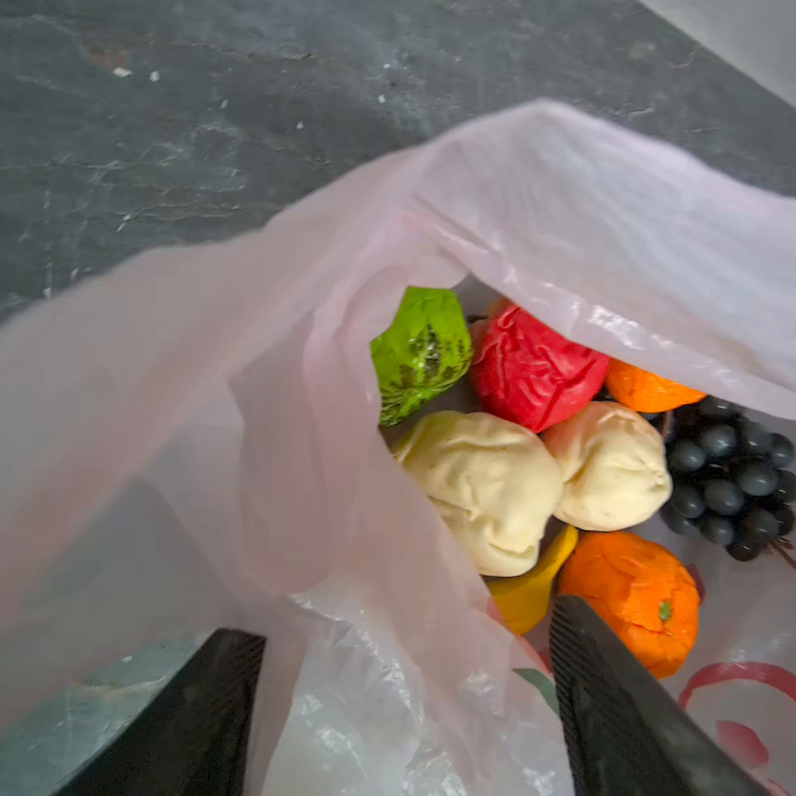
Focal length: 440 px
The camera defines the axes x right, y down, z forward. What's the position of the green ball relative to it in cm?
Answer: (0.5, -1.1, 18.2)
